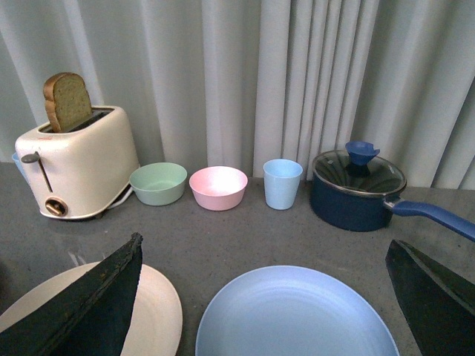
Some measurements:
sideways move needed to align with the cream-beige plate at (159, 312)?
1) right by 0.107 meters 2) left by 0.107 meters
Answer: 2)
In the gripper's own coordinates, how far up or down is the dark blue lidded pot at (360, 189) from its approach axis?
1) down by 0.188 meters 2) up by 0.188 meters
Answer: 1)
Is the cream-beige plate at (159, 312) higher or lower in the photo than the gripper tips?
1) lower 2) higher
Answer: 1)
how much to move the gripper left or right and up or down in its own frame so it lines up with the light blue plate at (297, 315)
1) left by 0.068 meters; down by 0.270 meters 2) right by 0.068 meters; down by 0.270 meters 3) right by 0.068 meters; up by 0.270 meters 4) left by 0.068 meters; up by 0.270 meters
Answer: 2)
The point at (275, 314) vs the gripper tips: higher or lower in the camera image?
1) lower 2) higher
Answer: 1)
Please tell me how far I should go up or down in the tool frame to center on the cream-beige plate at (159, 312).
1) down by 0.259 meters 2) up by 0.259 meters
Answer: 1)
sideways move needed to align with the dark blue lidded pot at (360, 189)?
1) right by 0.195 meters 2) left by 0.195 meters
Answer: 1)
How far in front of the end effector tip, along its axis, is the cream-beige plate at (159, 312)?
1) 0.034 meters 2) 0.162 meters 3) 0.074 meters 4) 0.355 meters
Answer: 2)
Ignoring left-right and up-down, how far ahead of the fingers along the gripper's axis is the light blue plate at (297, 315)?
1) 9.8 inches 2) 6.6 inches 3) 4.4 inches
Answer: 2)
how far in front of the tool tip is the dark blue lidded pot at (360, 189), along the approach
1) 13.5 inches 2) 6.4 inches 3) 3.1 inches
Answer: 1)
